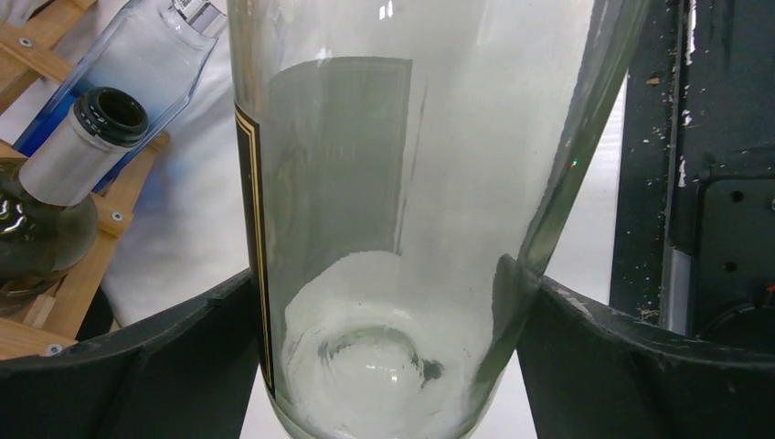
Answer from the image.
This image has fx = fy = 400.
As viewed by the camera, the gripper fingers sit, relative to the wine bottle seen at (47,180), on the right.
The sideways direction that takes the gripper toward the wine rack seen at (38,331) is left.
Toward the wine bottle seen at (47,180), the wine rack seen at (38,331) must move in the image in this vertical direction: up.
